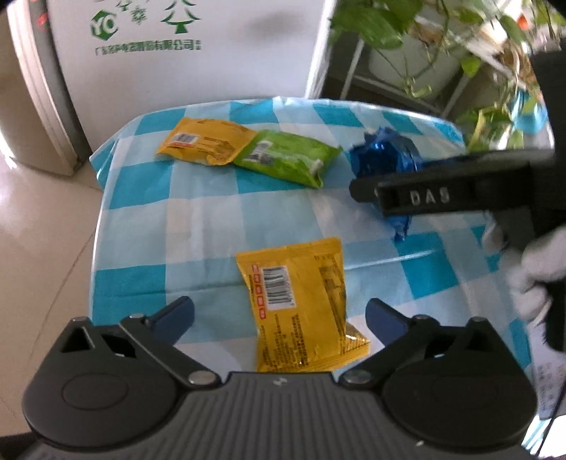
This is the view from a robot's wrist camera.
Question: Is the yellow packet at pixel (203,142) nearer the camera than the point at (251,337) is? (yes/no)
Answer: No

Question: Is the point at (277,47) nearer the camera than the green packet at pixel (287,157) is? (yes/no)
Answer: No

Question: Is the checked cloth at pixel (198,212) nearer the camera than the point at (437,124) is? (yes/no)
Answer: Yes

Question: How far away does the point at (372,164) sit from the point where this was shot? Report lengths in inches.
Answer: Approximately 7.7 in

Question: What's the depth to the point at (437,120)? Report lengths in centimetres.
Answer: Approximately 37.2 cm

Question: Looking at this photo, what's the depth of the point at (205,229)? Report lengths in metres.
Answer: Approximately 0.182 m

